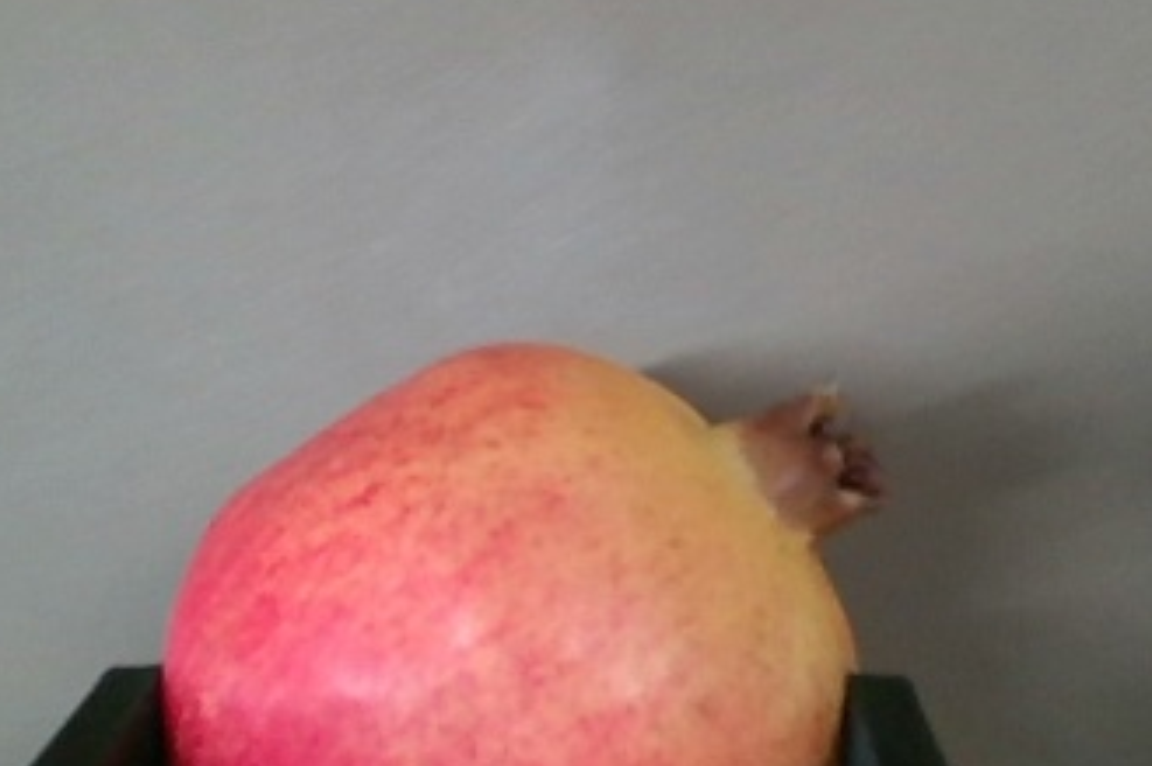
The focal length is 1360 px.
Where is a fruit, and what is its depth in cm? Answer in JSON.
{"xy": [509, 655], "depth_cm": 12.4}
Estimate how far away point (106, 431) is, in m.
0.231
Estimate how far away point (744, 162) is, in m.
0.213
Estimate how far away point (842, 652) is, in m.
0.143
